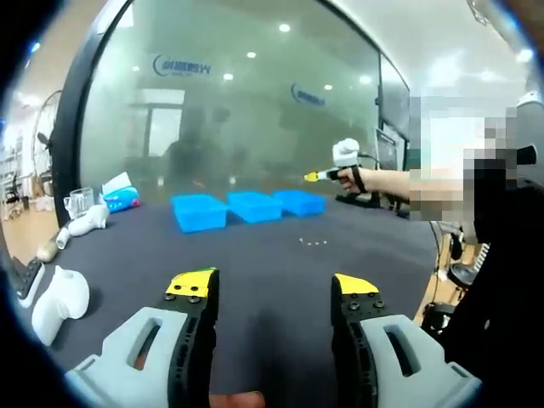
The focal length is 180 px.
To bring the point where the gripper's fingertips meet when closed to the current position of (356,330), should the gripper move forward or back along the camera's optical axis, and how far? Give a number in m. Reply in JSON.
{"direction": "back", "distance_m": 0.072}

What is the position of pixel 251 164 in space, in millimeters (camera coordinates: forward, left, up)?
(754, 112, 141)

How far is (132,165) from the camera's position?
1.580 feet

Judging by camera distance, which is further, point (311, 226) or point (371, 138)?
point (371, 138)

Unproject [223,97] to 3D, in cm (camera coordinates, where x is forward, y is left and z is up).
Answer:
(61.2, 21.5, 39.6)

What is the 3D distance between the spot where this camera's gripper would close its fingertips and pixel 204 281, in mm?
55

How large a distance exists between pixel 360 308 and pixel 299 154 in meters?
0.868

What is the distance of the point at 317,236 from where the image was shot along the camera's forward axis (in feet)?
1.364

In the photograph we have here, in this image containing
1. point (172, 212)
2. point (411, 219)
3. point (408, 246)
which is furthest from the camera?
point (411, 219)

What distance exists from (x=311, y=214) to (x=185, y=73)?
70.8cm

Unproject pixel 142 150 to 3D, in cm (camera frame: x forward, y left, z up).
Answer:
(49.2, 48.1, 16.9)

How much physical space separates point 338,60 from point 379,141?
2.078 ft

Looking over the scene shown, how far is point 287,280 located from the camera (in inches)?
9.60

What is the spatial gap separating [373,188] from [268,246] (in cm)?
31.2

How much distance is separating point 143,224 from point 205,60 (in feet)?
2.087

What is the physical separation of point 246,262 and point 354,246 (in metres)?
0.237

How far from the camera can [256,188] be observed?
796mm

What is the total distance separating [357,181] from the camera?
1.474ft

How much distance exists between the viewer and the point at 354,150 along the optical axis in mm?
445

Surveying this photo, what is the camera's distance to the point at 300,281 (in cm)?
24.3

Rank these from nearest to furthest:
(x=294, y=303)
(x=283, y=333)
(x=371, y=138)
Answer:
1. (x=283, y=333)
2. (x=294, y=303)
3. (x=371, y=138)

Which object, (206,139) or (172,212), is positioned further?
(206,139)

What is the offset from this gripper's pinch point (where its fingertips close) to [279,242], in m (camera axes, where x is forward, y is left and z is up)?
(0.249, -0.006, -0.045)

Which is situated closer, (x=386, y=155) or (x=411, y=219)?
(x=411, y=219)

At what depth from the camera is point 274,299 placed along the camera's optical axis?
203mm

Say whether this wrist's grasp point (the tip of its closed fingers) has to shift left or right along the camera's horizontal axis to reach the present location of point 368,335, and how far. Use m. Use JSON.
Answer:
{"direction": "right", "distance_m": 0.038}

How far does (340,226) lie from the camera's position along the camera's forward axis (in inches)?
19.52
